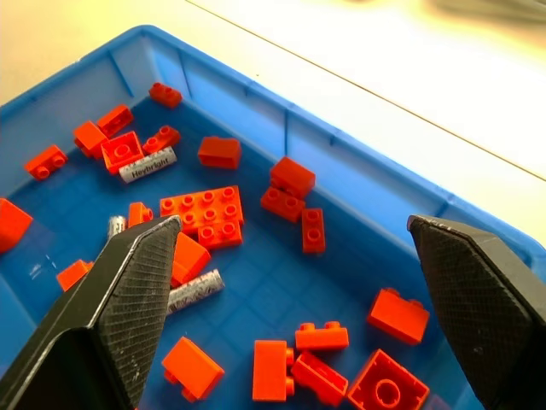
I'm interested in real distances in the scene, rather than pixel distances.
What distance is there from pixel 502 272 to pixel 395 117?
24.8 centimetres

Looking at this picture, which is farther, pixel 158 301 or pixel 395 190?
pixel 395 190

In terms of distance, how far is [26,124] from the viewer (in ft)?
0.873

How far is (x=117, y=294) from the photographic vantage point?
0.062m

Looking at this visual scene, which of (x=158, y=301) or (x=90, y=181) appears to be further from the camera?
(x=90, y=181)

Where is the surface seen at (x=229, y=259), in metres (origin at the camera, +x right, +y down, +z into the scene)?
(-0.027, 0.038, 0.232)

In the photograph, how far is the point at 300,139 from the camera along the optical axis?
0.233 metres

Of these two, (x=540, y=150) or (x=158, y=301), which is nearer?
(x=158, y=301)

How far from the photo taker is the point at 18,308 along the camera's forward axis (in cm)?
22.0

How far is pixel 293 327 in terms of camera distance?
0.203 metres

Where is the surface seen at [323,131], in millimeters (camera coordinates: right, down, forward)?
(35, -46, 212)

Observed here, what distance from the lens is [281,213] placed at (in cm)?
24.1

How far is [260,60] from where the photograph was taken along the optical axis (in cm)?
33.2

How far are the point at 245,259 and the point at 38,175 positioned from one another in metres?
0.192

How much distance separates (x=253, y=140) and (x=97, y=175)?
0.134 meters

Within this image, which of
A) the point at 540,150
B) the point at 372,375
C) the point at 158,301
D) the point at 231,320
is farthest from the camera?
the point at 540,150

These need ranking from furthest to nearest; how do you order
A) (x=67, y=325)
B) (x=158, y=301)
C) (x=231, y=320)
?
(x=231, y=320) > (x=158, y=301) > (x=67, y=325)

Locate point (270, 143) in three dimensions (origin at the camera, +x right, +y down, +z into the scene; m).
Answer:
(0.001, -0.048, 0.262)

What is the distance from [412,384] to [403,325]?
0.030 metres

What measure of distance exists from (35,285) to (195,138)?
162 millimetres

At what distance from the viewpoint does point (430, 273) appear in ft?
0.293

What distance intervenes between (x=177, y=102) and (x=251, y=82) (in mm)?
107

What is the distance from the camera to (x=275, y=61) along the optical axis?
33.1 centimetres
